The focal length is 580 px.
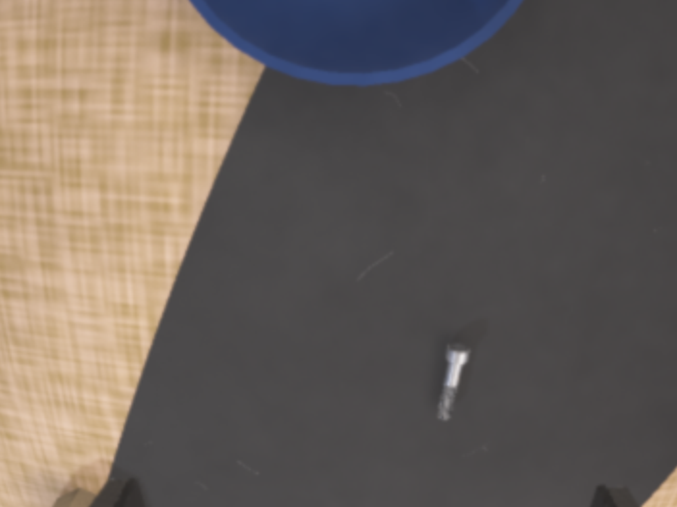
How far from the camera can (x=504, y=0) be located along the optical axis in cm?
13.3

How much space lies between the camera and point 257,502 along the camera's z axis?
22.7 cm

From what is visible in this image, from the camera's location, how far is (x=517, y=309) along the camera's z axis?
19.1cm

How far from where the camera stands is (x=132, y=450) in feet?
0.718

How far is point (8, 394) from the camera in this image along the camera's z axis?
213mm

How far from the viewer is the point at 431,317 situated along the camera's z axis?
7.58 inches

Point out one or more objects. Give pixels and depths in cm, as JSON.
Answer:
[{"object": "bolt", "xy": [452, 376], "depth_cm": 19.4}]
